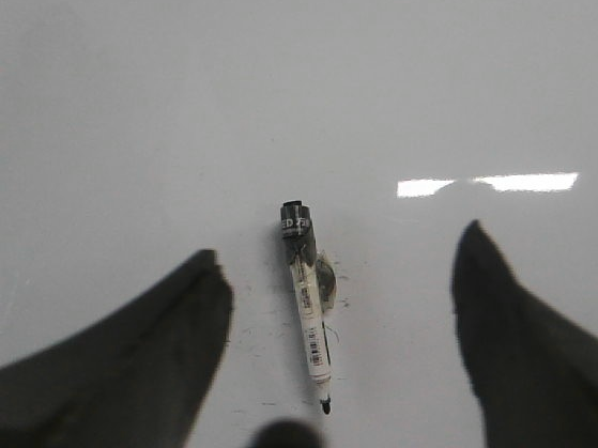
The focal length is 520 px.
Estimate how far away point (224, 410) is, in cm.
36.2
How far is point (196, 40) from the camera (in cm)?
39.1
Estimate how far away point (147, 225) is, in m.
0.37
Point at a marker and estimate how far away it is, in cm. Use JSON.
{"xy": [295, 218], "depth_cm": 34.1}
